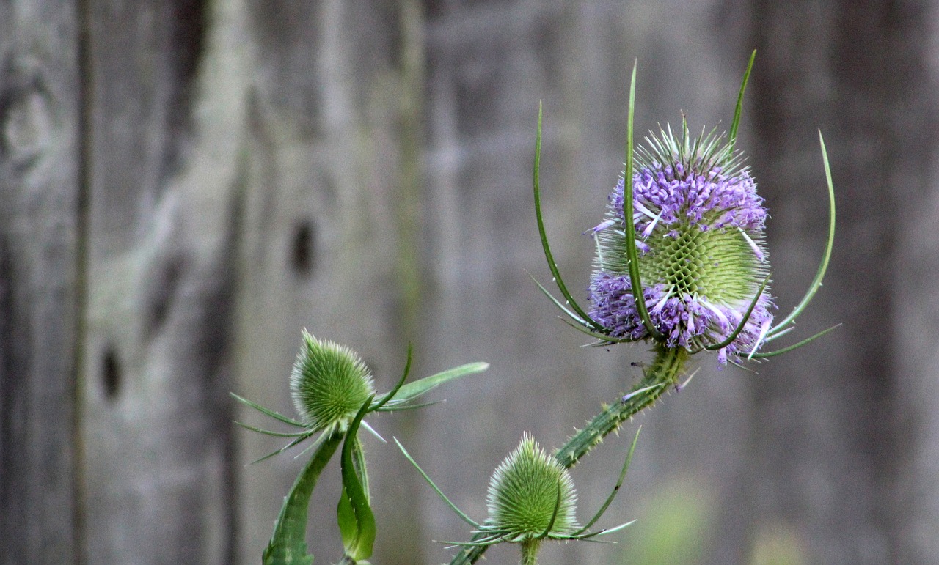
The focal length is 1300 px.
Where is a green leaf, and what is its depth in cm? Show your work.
Location: (630, 223)
Edges: (634, 63), (656, 341)
Size in pixels = sqrt((656 - 634)**2 + (341 - 63)**2) = 279 px
True size ~ 7.4 cm
Depth = focal length * true size / size in pixels = 1300 * 7.4 / 279 = 34.5 cm
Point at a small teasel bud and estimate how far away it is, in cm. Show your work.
Location: (530, 495)
Edges: (522, 435), (537, 538)
Size in pixels = sqrt((537 - 522)**2 + (538 - 435)**2) = 104 px
True size ~ 2.8 cm
Depth = focal length * true size / size in pixels = 1300 * 2.8 / 104 = 35.0 cm
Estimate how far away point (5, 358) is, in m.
0.518
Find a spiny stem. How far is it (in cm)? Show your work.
Location: (626, 405)
Edges: (560, 464), (687, 350)
Size in pixels = sqrt((687 - 560)**2 + (464 - 350)**2) = 171 px
True size ~ 4.7 cm
Depth = focal length * true size / size in pixels = 1300 * 4.7 / 171 = 35.7 cm
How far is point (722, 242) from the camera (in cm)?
40.4
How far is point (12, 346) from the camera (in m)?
0.520
